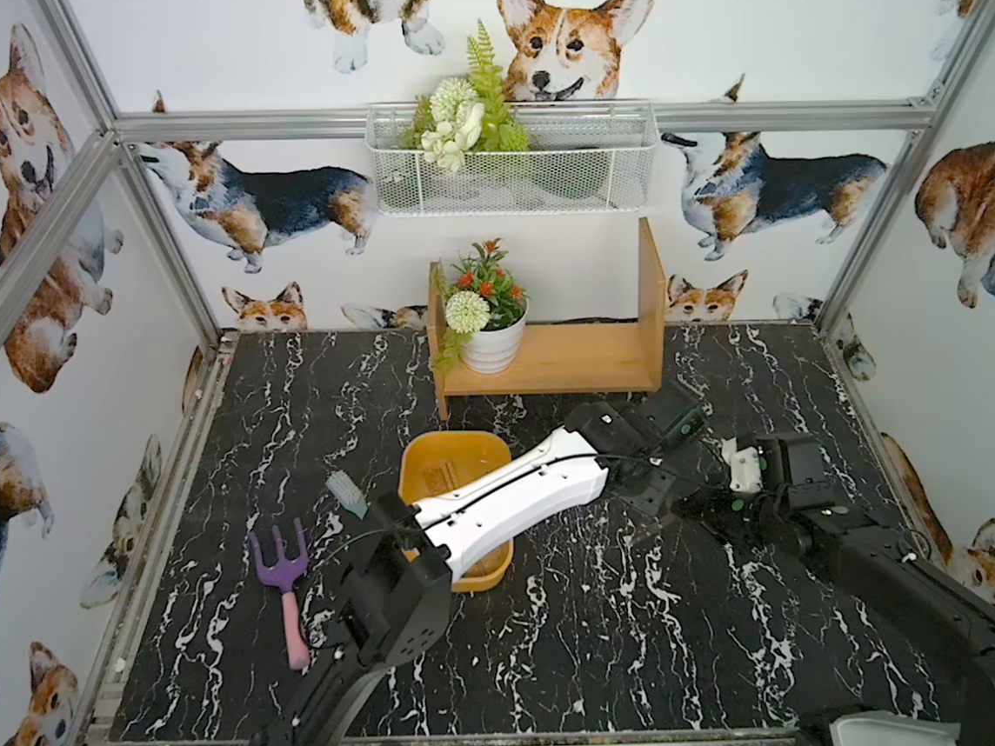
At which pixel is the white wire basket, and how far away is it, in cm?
(580, 156), 86.2 cm
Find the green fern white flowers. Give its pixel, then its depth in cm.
(458, 116), 80.7 cm
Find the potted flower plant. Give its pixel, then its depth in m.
(485, 304), 0.960 m
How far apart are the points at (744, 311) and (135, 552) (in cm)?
114.6
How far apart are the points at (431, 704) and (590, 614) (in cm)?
24.0
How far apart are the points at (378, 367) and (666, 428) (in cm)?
66.1
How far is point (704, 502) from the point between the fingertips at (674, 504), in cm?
11.0
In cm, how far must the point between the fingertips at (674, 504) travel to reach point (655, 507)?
14.0
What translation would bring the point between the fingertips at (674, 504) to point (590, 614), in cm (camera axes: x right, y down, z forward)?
-11.5, 15.2, 0.5
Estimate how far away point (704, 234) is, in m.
1.131
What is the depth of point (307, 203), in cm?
106.8
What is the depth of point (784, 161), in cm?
102.9
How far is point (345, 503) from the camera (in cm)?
99.8
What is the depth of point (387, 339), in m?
1.234
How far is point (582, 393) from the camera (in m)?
1.136
